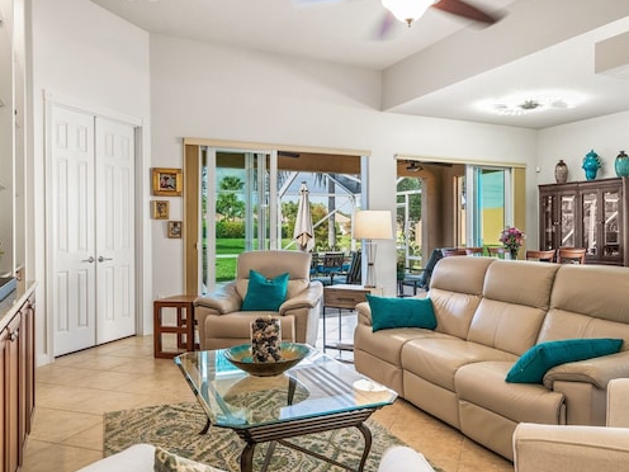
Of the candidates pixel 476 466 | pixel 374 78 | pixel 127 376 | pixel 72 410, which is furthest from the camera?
pixel 374 78

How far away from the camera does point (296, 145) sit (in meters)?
6.35

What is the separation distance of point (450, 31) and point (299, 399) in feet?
15.0

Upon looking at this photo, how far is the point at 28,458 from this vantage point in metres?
2.69

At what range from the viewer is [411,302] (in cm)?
374

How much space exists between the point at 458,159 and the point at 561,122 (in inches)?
68.5

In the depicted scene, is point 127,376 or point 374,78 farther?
point 374,78

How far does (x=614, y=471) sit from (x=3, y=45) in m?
3.77

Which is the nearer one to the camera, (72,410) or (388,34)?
(72,410)

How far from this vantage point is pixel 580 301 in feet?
9.26

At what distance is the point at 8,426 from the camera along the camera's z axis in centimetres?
193

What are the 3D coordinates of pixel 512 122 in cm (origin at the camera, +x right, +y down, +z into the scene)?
(310, -177, 756)

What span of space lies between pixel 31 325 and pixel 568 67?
5152 mm

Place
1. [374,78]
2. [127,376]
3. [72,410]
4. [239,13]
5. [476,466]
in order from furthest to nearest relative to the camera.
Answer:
[374,78] > [239,13] > [127,376] > [72,410] > [476,466]

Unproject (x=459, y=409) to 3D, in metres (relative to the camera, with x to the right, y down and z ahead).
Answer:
(0.81, 0.97, 2.74)

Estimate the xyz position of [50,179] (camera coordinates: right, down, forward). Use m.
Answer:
(-2.37, -0.51, 4.60)

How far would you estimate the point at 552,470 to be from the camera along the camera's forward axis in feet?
3.86

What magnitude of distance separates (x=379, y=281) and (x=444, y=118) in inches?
103

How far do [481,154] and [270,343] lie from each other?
19.9ft

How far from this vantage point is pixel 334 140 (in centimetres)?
658

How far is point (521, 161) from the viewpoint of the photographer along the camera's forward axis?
7947mm

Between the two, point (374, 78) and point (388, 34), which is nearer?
point (388, 34)

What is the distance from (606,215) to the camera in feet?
21.7
